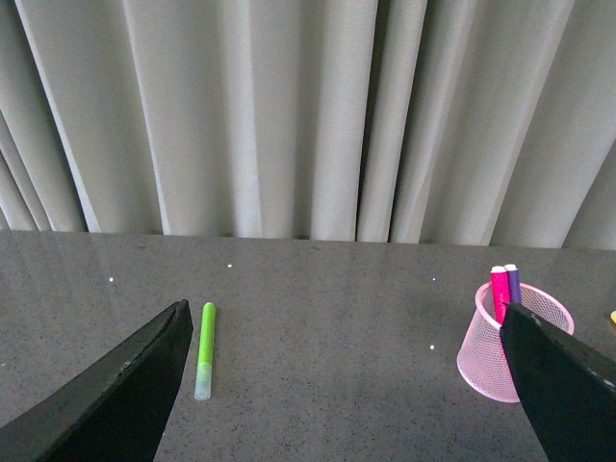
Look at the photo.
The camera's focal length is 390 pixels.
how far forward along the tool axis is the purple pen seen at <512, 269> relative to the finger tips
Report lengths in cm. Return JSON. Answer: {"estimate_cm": 22.4}
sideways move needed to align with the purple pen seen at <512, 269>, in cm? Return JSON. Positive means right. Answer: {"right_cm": 18.9}
